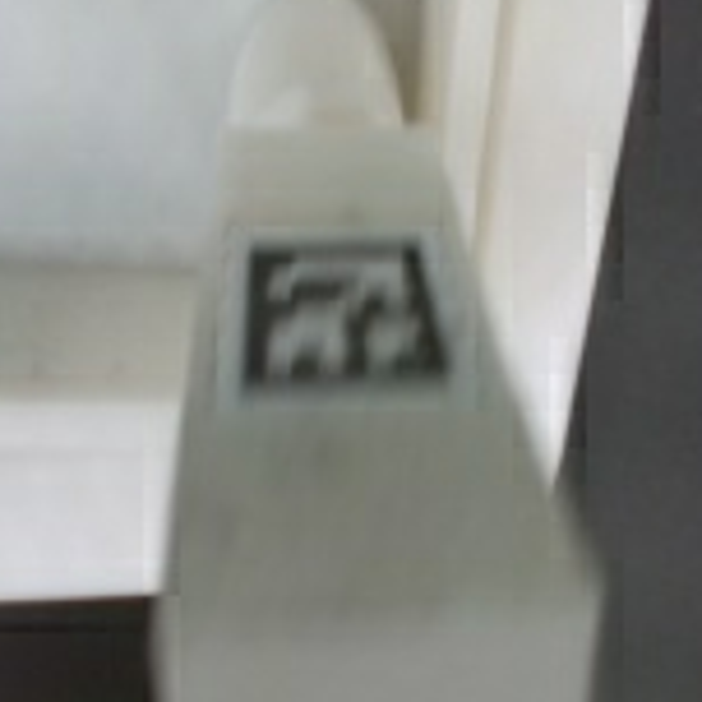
1. Looking at this photo, is pixel (x=362, y=667) farther from the camera than pixel (x=122, y=588)?
No.
2. Looking at this photo, is pixel (x=16, y=307) farther from the camera than pixel (x=274, y=150)?
Yes.
3. Looking at this photo, is pixel (x=621, y=371) farther from the camera than pixel (x=639, y=71)?
Yes.
4. Depth of pixel (x=371, y=510) from the viewer in cm? A rough figure will do.
6 cm.
5. Could you work out the distance between pixel (x=371, y=510) and pixel (x=16, y=307) in cm? A rough figure will do.
11 cm.
6. Between pixel (x=639, y=71) and pixel (x=362, y=667), what's the distance in cm? A rough figure will do.
12 cm.
